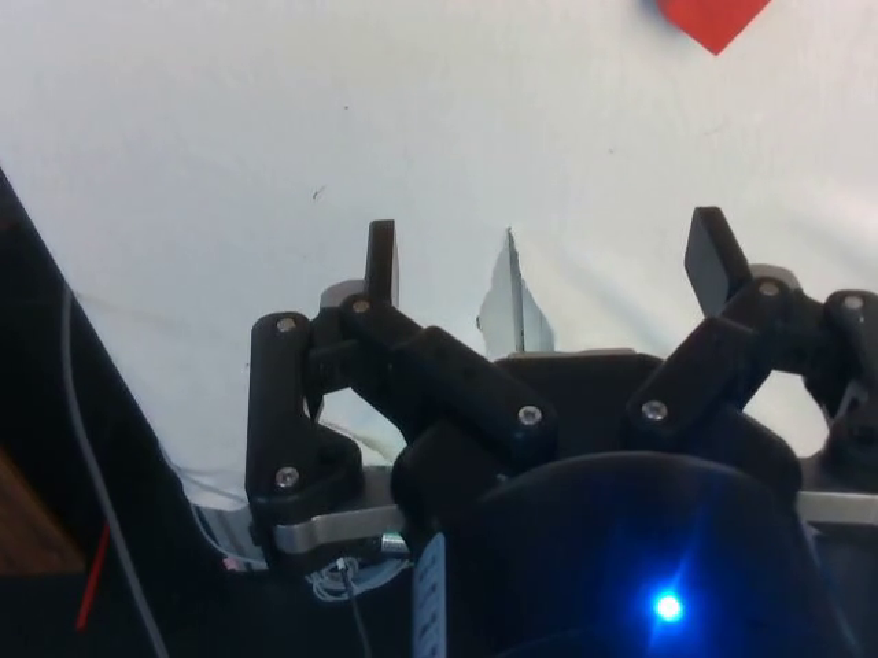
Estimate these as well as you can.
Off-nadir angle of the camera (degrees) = 45°
